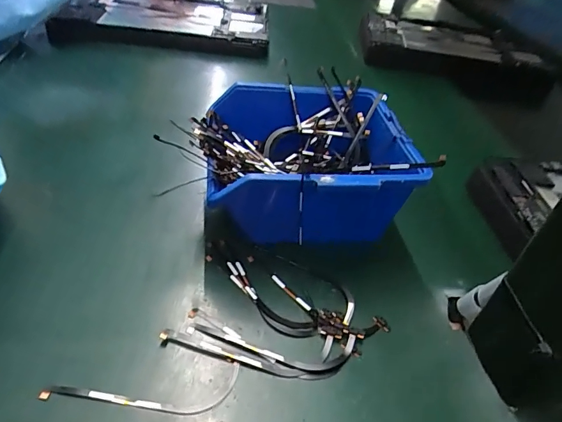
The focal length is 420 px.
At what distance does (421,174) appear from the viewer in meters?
0.23

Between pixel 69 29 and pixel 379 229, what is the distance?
0.43 meters

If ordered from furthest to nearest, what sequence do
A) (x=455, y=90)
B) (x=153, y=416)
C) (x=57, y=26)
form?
(x=455, y=90)
(x=57, y=26)
(x=153, y=416)

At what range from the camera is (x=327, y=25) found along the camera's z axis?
671 mm

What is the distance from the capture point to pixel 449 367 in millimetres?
207

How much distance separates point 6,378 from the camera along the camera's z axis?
18.1cm

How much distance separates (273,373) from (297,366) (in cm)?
1.2

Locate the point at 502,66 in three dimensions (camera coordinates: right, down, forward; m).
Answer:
(0.286, -0.187, 0.544)

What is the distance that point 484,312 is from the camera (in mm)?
217

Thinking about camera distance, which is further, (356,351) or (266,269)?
(266,269)

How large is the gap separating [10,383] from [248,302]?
0.11m

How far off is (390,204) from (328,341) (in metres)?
0.08

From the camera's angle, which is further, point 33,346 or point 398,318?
point 398,318

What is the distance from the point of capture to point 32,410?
173mm

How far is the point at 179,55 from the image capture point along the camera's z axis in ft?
1.55

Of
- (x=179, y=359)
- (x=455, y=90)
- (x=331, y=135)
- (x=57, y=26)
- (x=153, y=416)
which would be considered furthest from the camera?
(x=455, y=90)

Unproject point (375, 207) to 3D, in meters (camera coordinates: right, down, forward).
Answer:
(0.053, -0.002, 0.237)

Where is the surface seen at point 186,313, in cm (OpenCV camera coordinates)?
(-4.9, 5.3, 21.8)

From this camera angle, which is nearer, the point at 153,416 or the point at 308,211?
the point at 153,416

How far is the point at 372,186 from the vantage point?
22.0 cm

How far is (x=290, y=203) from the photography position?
9.01 inches

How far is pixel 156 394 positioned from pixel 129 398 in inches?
0.45

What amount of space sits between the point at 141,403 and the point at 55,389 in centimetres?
3.7
